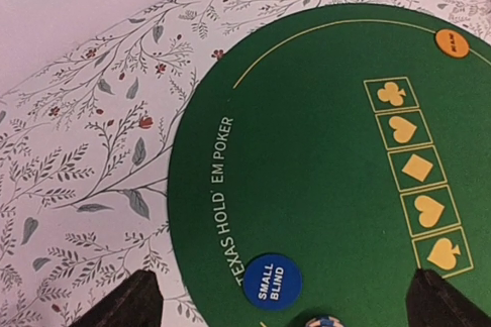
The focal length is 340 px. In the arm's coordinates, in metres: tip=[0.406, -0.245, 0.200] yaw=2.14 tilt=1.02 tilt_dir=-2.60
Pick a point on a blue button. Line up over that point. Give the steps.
Blue button: at (271, 278)
Going straight down, the gripper lands at: (275, 305)
Offset right in the picture ≈ -0.004 m
Offset up in the picture ≈ 0.024 m
Picture right, in the arm's axes = (cos(yaw), sin(yaw)) = (cos(2.14), sin(2.14)) = (-0.539, 0.842)
Picture up, in the arm's axes = (-sin(yaw), cos(yaw)) = (-0.842, -0.539)
Move = offset right × picture right + offset up × picture up = -0.004 × (-0.539, 0.842) + 0.024 × (-0.842, -0.539) = (-0.018, -0.016) m
Target = tip + move = (0.406, -0.245) + (-0.018, -0.016) = (0.388, -0.261) m
Length of the move = √((-0.018)² + (-0.016)²) = 0.024 m
Already lined up (within 0.02 m)? 0.024 ≥ 0.02, so no
